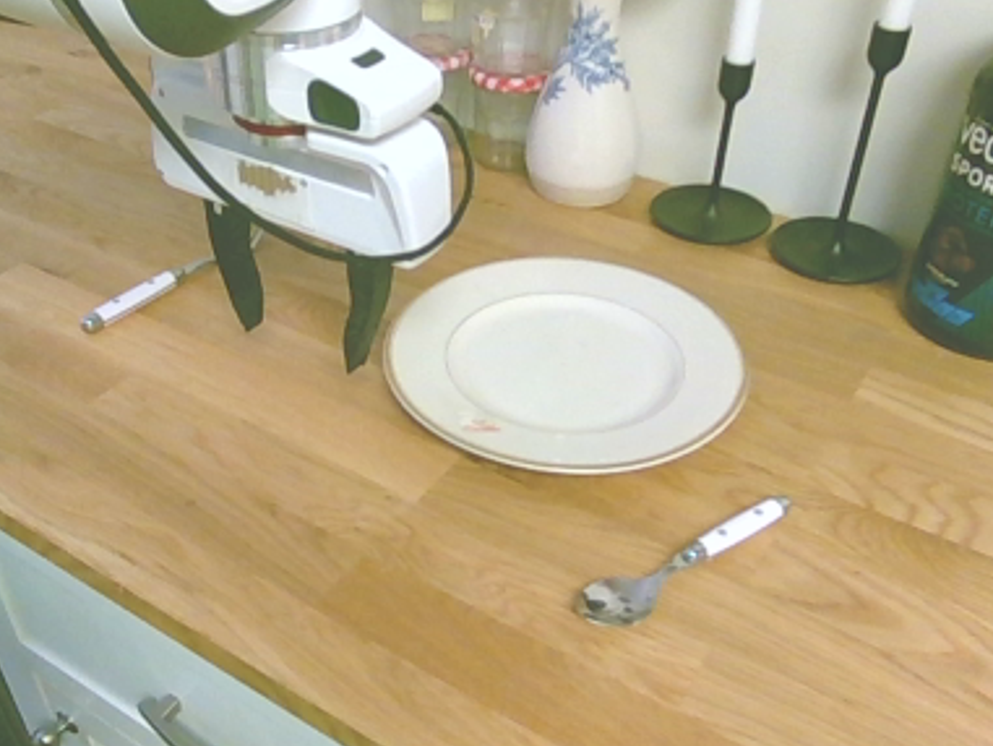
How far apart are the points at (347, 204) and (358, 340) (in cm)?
9.7
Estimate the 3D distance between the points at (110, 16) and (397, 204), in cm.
17.2
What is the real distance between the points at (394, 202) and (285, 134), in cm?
7.3
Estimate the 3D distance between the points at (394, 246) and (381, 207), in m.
0.023
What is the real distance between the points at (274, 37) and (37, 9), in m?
0.112
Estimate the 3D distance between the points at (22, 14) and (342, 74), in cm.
15.0
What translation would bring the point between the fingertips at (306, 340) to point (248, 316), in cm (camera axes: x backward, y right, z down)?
-0.3, -3.9, -1.6
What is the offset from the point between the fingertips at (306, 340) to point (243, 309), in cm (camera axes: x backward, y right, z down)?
0.0, -4.2, -2.1
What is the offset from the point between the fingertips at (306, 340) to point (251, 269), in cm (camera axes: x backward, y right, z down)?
1.2, -3.4, -4.5
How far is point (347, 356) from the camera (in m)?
0.651
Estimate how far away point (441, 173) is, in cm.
56.1
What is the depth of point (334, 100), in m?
0.520
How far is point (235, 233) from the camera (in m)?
0.647
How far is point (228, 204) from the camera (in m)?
0.637
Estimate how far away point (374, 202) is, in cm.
56.1
